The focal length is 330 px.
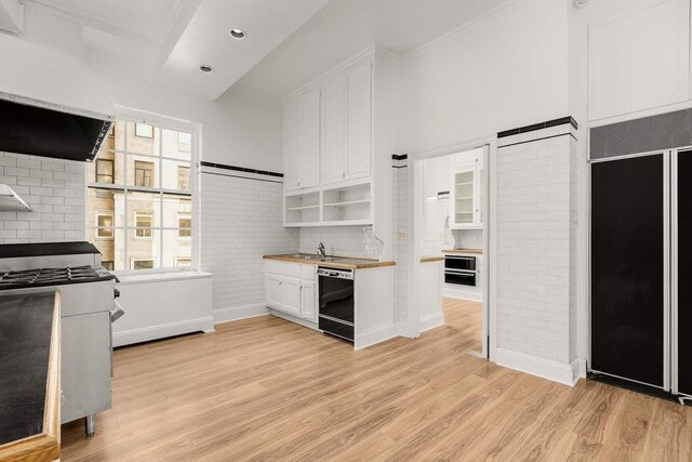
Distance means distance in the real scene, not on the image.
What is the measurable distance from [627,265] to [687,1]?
1989 millimetres

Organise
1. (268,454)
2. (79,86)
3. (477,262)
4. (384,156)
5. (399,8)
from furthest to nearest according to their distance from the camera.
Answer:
(477,262), (384,156), (399,8), (79,86), (268,454)

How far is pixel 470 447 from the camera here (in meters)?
1.95

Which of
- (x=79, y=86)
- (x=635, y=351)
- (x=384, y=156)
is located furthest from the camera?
(x=384, y=156)

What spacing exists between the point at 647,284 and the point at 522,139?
151 cm

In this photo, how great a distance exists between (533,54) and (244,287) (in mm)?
4373

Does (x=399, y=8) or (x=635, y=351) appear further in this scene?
(x=399, y=8)

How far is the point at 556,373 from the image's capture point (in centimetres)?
278

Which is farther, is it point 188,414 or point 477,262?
point 477,262

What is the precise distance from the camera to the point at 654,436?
2.04 meters

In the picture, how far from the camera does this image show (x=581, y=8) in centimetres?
289

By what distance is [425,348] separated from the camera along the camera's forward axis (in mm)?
3572

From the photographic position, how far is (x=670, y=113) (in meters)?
2.52

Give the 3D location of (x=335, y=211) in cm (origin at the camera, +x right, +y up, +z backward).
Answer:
(-15, 28, -479)

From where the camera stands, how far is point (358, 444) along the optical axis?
1978mm

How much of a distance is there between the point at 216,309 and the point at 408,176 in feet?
10.2

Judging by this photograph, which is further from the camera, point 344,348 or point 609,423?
point 344,348

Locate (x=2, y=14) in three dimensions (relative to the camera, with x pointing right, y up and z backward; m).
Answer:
(-2.72, 1.71, -2.65)

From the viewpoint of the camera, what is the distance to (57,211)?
10.2 feet

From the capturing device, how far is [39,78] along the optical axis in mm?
2105

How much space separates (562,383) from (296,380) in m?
2.19

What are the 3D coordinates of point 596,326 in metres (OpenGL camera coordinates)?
(2.14, -0.81, -2.86)

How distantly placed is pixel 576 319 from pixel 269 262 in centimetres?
374
